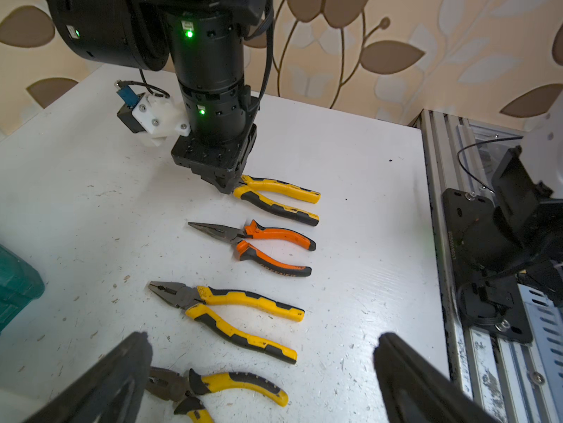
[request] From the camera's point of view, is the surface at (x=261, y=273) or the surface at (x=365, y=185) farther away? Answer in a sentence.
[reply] The surface at (x=365, y=185) lies farther out.
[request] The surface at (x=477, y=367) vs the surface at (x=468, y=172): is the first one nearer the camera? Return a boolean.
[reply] True
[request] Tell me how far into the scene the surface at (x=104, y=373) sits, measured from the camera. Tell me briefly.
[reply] Approximately 6.6 centimeters.
